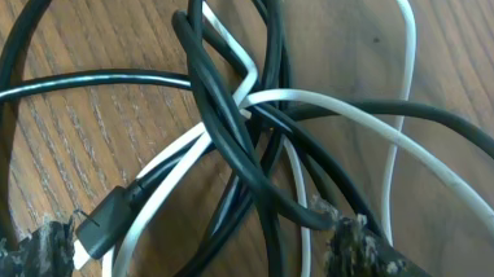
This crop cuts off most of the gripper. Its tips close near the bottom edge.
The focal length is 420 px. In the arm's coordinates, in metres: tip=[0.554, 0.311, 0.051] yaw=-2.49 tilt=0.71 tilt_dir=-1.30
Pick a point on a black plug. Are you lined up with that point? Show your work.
Black plug: pixel (106, 221)
Going straight down, the gripper lands at: (146, 242)
Error right in the image ≈ -0.015 m
Error up in the image ≈ 0.008 m
Image right, in the arm's axes = (cos(yaw), sin(yaw)) = (cos(-2.49), sin(-2.49)) = (-0.795, -0.606)
Image up, in the arm's axes = (-sin(yaw), cos(yaw)) = (0.606, -0.795)
Move = error right * image right + error up * image up = -0.015 * (-0.795, -0.606) + 0.008 * (0.606, -0.795) = (0.017, 0.003) m
Goal = tip + move = (0.554, 0.311) + (0.017, 0.003) = (0.571, 0.314) m
Distance to move = sqrt(0.017^2 + 0.003^2) = 0.017 m
Lined up (within 0.02 m)? 0.017 < 0.02, so yes
